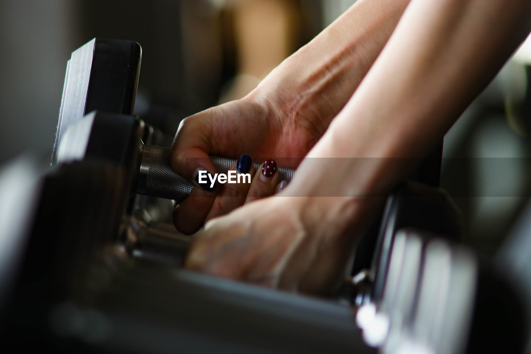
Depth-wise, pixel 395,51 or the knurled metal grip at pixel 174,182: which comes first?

pixel 395,51

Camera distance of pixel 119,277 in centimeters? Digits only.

27.2

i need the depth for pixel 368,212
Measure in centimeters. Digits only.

37.1

